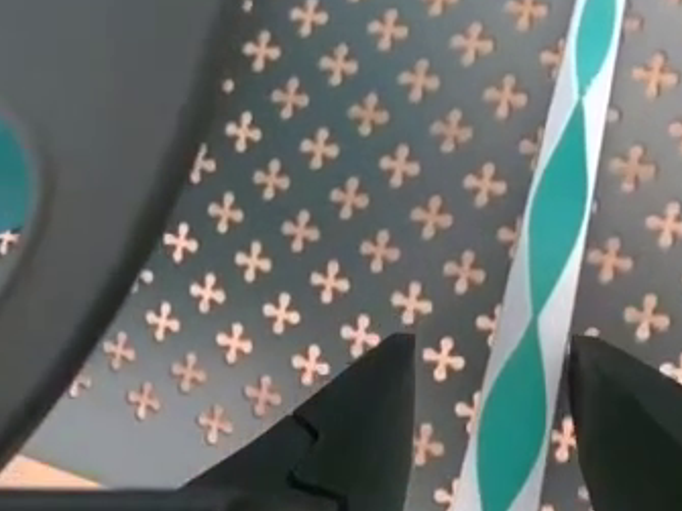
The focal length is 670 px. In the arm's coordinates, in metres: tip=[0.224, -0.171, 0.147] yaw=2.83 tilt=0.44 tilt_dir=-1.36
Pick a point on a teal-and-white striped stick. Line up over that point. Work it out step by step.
Teal-and-white striped stick: at (554, 216)
Spot straight below the gripper: (517, 351)
Offset right in the picture ≈ 0.007 m
Offset up in the picture ≈ 0.023 m
Picture right, in the arm's axes = (cos(yaw), sin(yaw)) = (cos(2.83), sin(2.83)) = (-0.952, 0.307)
Picture up, in the arm's axes = (-sin(yaw), cos(yaw)) = (-0.307, -0.952)
Move = offset right × picture right + offset up × picture up = 0.007 × (-0.952, 0.307) + 0.023 × (-0.307, -0.952) = (-0.014, -0.020) m
New position = tip + move = (0.224, -0.171) + (-0.014, -0.020) = (0.210, -0.191) m
Length of the move = √((-0.014)² + (-0.020)²) = 0.024 m
Lined up before the move (within 0.02 m)? 0.024 ≥ 0.02, so no
